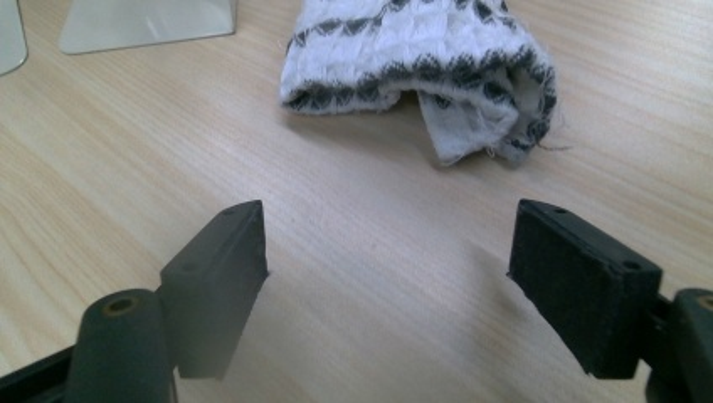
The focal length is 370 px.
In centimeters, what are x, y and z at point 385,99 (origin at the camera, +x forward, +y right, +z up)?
(14.0, 1.1, 3.9)

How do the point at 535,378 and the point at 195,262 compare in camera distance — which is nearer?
the point at 195,262

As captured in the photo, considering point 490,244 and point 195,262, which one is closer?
point 195,262

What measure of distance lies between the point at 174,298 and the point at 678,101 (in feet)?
0.614

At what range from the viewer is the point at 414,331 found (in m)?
0.110

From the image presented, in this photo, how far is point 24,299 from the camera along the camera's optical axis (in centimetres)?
11.9

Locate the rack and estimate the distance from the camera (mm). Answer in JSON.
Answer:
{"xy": [145, 22], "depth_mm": 178}

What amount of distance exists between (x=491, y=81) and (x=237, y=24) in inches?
4.92

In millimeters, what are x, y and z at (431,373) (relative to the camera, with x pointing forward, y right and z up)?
(104, 22, -50)

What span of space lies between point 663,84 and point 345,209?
139 mm

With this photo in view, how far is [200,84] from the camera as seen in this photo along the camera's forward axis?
0.520ft

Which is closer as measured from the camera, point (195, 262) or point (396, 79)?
point (195, 262)

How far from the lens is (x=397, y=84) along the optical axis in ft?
0.412

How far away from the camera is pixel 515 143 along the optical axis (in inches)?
5.11

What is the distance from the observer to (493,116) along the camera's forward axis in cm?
12.3

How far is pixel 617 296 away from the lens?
64 mm

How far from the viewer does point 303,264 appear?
0.121m

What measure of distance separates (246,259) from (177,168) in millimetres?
75
